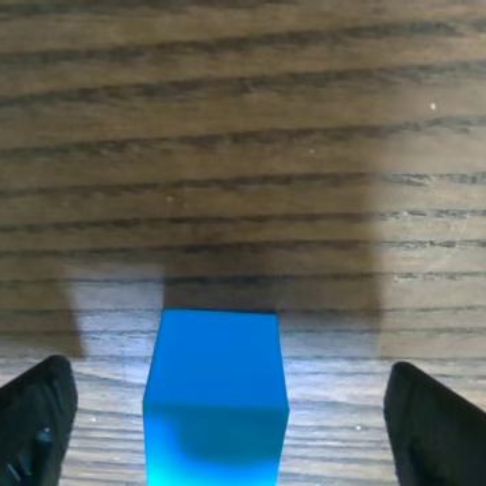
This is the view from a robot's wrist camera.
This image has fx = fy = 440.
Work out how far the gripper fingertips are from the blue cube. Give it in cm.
1.8 centimeters.
